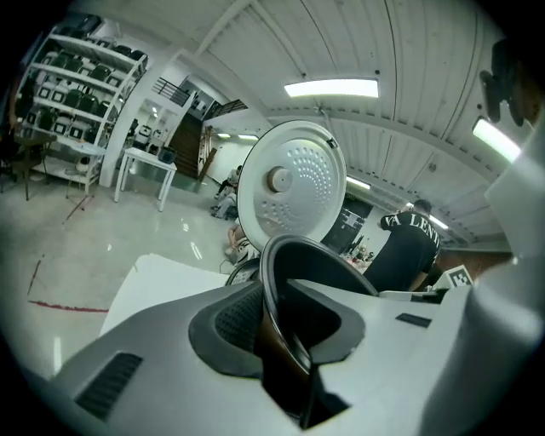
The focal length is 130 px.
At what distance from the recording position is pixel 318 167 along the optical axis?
0.237 meters

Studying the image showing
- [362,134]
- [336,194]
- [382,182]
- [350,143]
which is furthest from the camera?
[382,182]

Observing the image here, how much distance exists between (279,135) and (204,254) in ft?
5.718

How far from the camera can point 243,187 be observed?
0.163m

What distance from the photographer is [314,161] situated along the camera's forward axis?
0.227 metres

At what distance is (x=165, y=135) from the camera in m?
2.818

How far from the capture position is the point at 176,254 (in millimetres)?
1251

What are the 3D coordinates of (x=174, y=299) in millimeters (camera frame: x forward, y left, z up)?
(232, 240, -198)

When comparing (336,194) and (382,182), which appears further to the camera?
(382,182)

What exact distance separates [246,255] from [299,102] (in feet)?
9.131

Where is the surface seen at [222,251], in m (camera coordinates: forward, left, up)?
(1.753, 0.739, -0.495)

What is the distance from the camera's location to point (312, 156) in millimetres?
219

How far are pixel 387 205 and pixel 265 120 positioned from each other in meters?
4.515

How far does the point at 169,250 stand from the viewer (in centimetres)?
121.2

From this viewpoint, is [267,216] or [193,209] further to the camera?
[193,209]

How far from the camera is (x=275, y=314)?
0.091 m

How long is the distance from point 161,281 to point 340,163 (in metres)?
0.526

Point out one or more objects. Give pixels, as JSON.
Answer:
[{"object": "thin pot wall", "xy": [281, 282]}]
